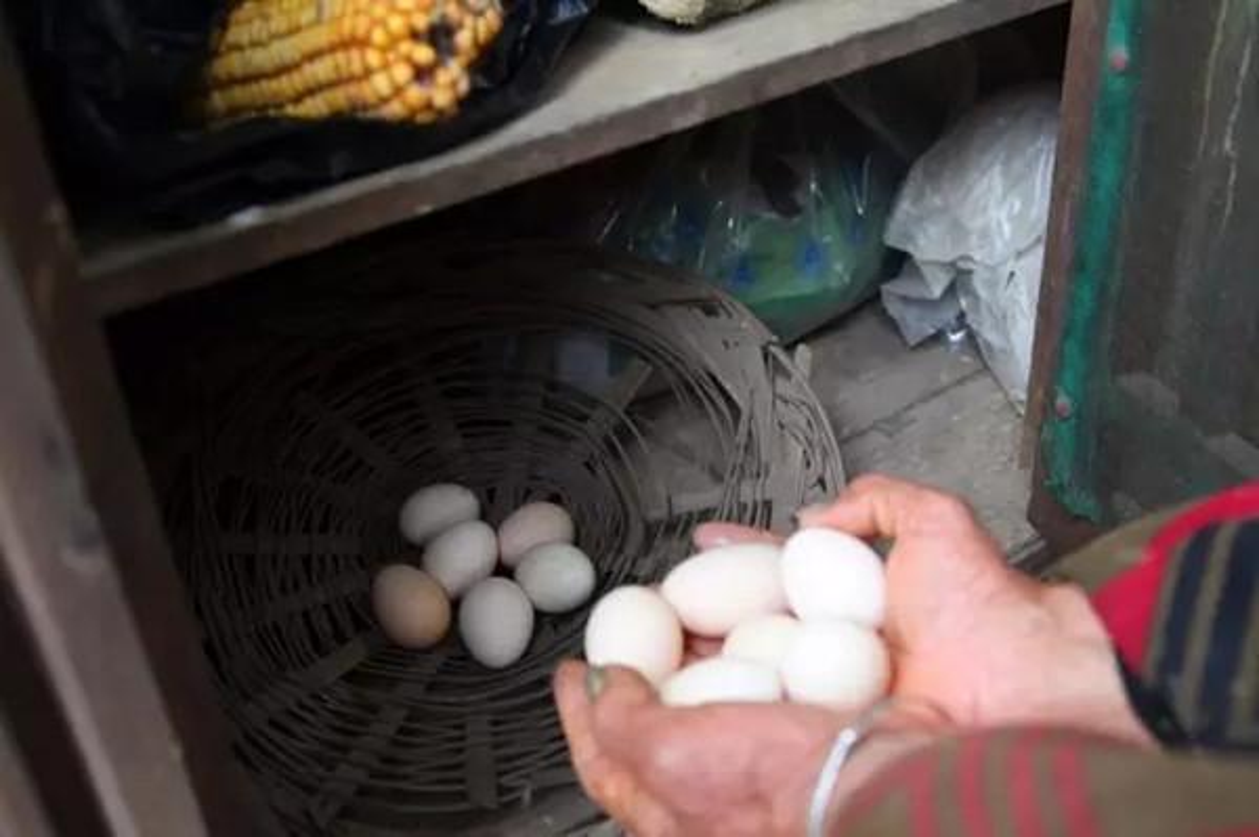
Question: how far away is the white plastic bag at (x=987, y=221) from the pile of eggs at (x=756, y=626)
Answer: 48 cm

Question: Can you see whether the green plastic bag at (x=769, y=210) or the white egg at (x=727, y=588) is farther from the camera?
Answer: the green plastic bag

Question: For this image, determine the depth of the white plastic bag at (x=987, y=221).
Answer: 148 cm

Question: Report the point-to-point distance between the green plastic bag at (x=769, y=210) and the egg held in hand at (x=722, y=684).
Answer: 53 cm

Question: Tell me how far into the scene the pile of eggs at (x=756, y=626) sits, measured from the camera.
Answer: 109 cm

